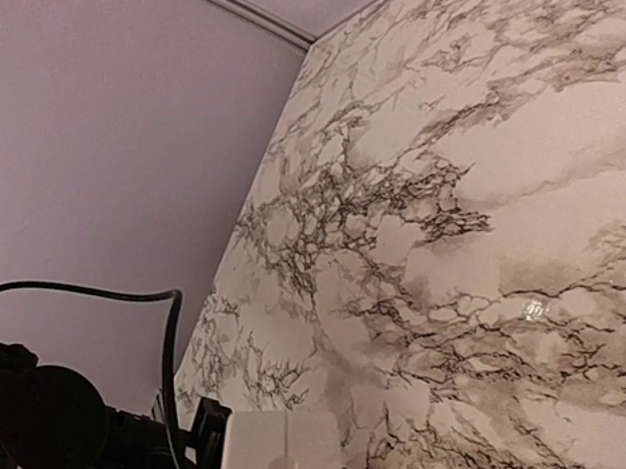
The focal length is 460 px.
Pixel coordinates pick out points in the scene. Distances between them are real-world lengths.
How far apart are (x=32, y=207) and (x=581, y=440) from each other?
2.605 ft

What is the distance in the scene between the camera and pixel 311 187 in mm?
541

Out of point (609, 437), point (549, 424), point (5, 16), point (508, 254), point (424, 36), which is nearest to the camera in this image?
point (609, 437)

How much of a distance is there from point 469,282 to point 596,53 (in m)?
0.166

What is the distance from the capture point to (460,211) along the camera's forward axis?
30.1cm

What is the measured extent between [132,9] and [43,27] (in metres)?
0.166

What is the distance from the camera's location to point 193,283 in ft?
2.595

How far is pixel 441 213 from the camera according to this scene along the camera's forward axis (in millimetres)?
317

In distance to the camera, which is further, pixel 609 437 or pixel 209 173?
pixel 209 173

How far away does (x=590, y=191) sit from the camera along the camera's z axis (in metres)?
0.213

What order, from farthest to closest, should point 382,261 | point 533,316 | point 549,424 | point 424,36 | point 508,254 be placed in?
1. point 424,36
2. point 382,261
3. point 508,254
4. point 533,316
5. point 549,424

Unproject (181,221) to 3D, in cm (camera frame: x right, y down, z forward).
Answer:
(-22.9, -2.4, 77.7)

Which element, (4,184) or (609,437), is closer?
(609,437)

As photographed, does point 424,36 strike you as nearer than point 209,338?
Yes

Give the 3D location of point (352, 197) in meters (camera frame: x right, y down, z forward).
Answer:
(0.039, -0.036, 0.443)

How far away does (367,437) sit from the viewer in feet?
0.947

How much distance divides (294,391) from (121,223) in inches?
19.30

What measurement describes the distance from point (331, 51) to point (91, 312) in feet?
1.941

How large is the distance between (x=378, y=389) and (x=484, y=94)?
228mm

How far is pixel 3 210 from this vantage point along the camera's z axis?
0.652m

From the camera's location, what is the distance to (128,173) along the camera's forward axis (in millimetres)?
738

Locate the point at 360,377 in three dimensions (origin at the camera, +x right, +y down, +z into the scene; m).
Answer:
(0.036, 0.104, 0.322)

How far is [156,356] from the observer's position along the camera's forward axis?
30.19 inches
